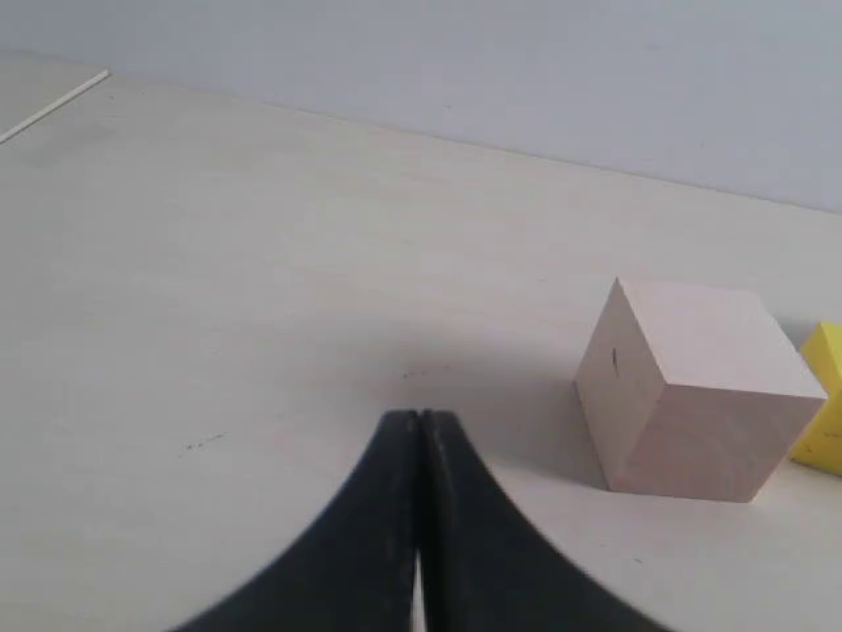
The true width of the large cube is 12.4 cm.
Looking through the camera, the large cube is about 29.0 cm away.
